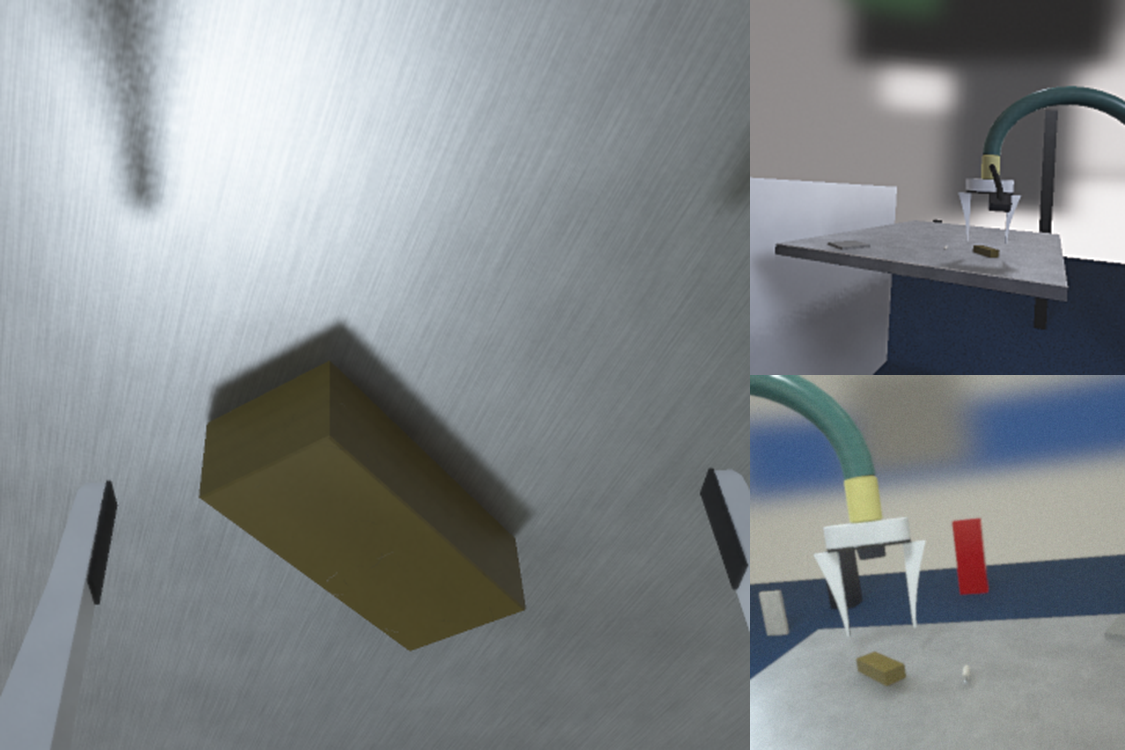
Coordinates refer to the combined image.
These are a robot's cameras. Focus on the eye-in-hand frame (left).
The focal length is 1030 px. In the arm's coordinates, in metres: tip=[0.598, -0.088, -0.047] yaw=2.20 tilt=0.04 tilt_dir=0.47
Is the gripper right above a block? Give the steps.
Block: at (360, 509)
Going straight down, the gripper lands at: (399, 302)
Error right in the picture ~ -0.008 m
Error up in the picture ~ -0.034 m
Picture right, in the arm's axes = (cos(yaw), sin(yaw)) = (cos(2.20), sin(2.20)) = (-0.589, 0.808)
Picture up, in the arm's axes = (-sin(yaw), cos(yaw)) = (-0.808, -0.589)
Move = error right * picture right + error up * picture up = -0.008 * (-0.589, 0.808) + (-0.034) * (-0.808, -0.589) = (0.032, 0.014) m
New position = tip + move = (0.598, -0.088) + (0.032, 0.014) = (0.630, -0.074) m
Distance to move = sqrt(0.032**2 + 0.014**2) = 0.035 m
Lined up (within 0.02 m)? 0.035 >= 0.02, so no
